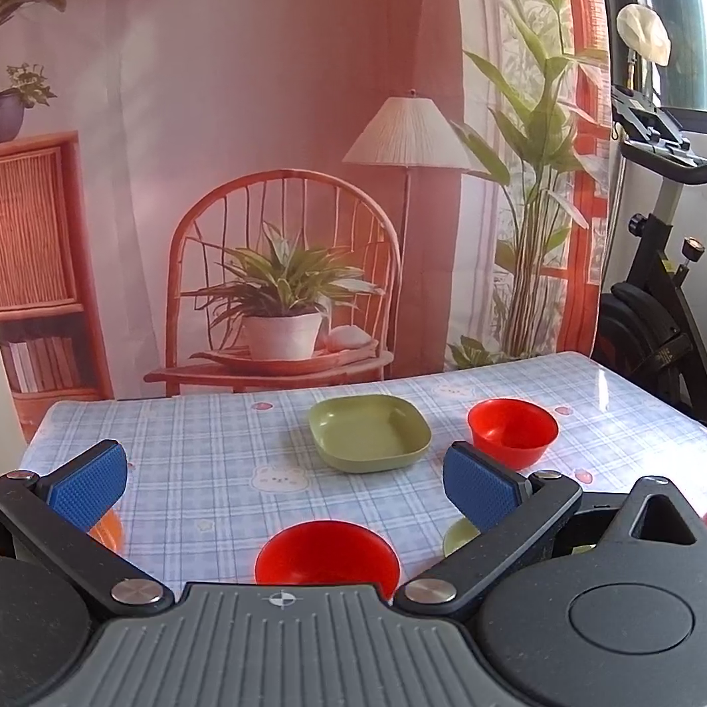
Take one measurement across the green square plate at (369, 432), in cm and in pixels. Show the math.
True size ≈ 14.9 cm
Opposite edges: (313, 439), (430, 428)
Apparent size = √((430 - 313)² + (439 - 428)²) = 118 px
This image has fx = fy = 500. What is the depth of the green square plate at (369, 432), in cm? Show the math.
Depth = focal length × true size / apparent size = 500 × 14.9 / 118 = 63.1 cm
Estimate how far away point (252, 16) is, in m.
0.69
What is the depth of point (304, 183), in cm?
80.5
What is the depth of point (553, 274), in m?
0.94
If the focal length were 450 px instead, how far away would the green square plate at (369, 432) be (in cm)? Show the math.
Depth = focal length × true size / apparent size = 450 × 14.9 / 118 = 56.8 cm
